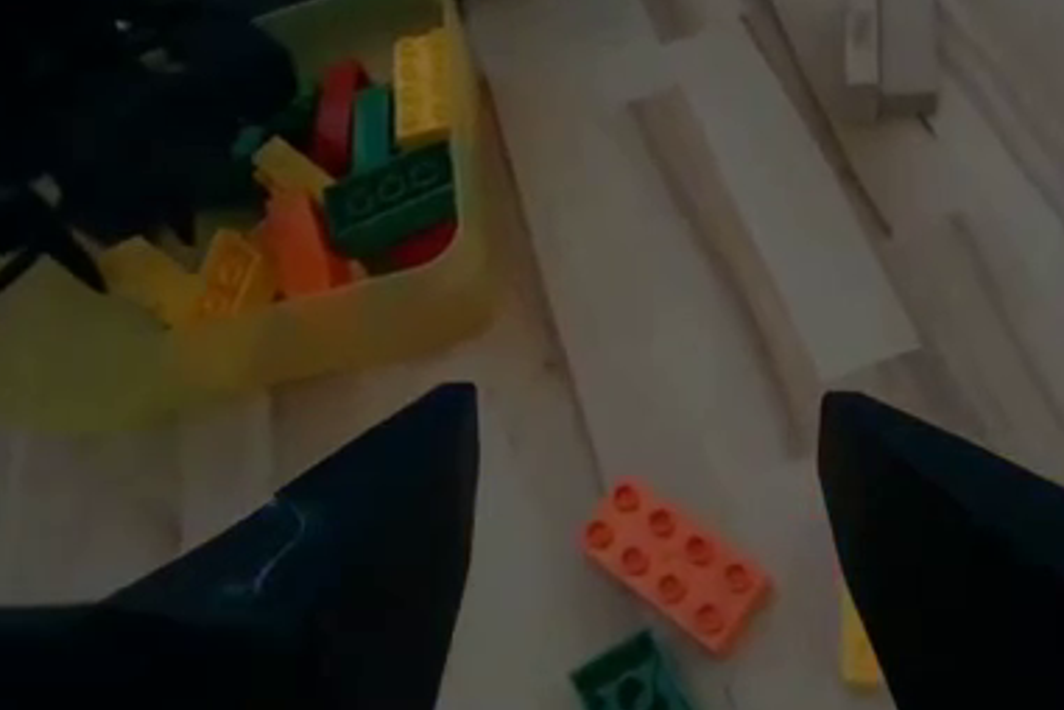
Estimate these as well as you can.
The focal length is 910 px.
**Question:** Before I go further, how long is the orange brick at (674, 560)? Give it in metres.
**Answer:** About 0.063 m.

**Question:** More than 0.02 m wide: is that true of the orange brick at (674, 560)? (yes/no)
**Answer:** Yes.

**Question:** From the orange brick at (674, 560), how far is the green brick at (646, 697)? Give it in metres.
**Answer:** 0.044 m or so.

